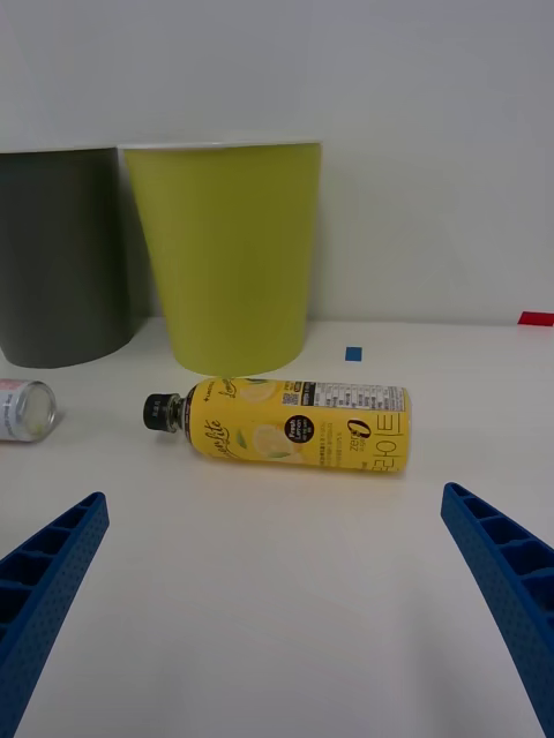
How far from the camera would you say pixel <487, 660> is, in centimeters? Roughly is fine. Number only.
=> 22
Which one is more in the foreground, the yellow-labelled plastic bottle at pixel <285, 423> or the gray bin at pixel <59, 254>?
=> yellow-labelled plastic bottle
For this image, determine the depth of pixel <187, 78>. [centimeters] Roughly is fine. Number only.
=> 52
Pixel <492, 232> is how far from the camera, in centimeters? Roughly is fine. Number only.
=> 55
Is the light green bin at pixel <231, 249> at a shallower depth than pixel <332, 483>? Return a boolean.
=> False
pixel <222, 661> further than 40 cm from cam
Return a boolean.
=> False
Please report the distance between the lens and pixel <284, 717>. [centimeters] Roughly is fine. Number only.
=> 20
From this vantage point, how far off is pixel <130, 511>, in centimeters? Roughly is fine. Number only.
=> 32
